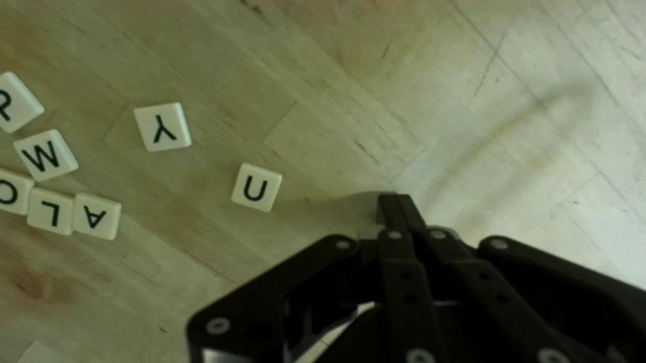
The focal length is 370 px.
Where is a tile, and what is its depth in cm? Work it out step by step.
Location: (46, 154)
Edge pixels: (35, 135), (57, 175)
Apparent size = sqrt((57 - 35)**2 + (175 - 135)**2) = 46 px
True size ~ 1.9 cm
Distance = focal length * true size / apparent size = 370 * 1.9 / 46 = 15.3 cm
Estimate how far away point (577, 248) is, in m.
0.187
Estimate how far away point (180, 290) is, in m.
0.188
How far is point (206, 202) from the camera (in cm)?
17.2
